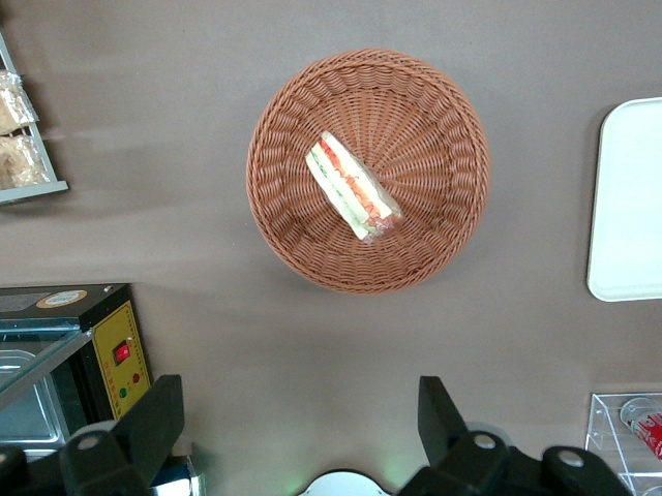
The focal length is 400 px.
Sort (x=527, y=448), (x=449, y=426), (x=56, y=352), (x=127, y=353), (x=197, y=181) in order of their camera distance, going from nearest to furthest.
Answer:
(x=449, y=426), (x=56, y=352), (x=197, y=181), (x=127, y=353), (x=527, y=448)

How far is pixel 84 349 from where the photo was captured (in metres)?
0.502

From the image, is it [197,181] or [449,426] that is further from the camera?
[197,181]

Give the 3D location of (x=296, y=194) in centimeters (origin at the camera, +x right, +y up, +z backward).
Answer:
(-5.0, 7.9, -53.9)

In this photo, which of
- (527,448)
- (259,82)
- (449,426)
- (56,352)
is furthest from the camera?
(527,448)

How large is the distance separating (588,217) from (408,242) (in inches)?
9.50

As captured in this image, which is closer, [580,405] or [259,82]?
[259,82]

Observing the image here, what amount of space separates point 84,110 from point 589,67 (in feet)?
2.116

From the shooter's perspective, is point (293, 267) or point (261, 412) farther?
point (261, 412)

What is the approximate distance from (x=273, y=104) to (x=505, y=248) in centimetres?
35.9

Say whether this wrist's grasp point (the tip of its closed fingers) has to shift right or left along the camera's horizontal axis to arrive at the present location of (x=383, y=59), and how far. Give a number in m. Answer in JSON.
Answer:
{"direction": "right", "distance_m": 0.067}

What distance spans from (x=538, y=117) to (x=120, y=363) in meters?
0.655

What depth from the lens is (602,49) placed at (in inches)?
18.60

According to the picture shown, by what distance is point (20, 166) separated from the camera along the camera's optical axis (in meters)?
0.534

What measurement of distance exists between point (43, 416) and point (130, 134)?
0.389 meters

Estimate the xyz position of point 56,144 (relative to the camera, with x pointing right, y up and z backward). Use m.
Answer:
(-0.384, 0.151, -0.551)

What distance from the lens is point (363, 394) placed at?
63.9cm

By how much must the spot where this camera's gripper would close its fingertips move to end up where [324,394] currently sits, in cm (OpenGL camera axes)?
(-0.3, -17.4, -48.0)

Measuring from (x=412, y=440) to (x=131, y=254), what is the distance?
1.747 ft

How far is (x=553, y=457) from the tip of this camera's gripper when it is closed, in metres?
0.094

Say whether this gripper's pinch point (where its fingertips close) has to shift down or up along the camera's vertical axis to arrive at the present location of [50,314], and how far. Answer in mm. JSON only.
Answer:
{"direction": "down", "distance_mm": 25}

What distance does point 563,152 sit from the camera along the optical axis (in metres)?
0.509

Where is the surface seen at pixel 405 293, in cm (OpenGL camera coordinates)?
(10.5, -5.9, -58.2)

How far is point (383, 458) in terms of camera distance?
674mm

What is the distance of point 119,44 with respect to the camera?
19.99 inches

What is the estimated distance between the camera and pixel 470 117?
1.482 feet

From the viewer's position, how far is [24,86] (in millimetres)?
530
